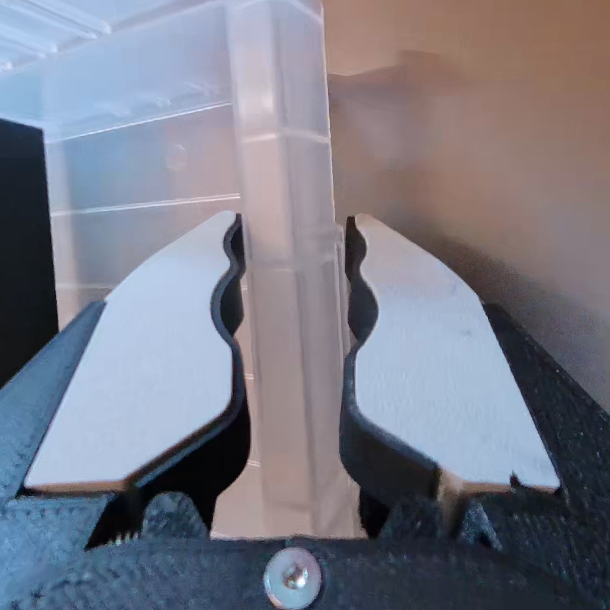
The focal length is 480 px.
1. Give the depth of pixel 55,177 relative to the camera. In centimetres, please. No need to be exact.
22
2. Distance of pixel 395,188 from the lens (centimetres)? No need to be exact.
15
3. What's farther from the viewpoint: pixel 364,561 or pixel 294,381?
pixel 294,381
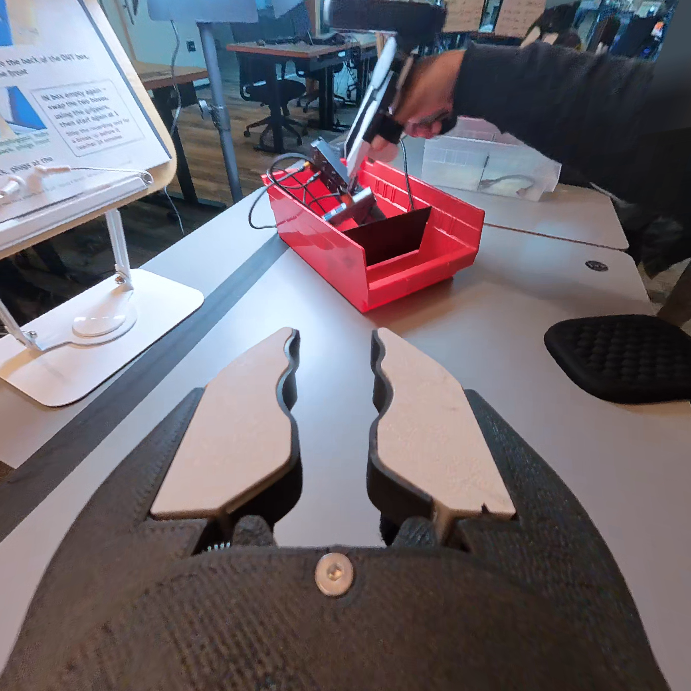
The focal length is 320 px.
4. Give the depth of pixel 69,80 relative to the camera. In centimetres, please. No need to be exact.
30
5. Distance of pixel 601,216 from the lens (centimetres)? No need to be exact.
70
6. What's farther from the viewpoint: pixel 202,266 or pixel 86,357?
pixel 202,266
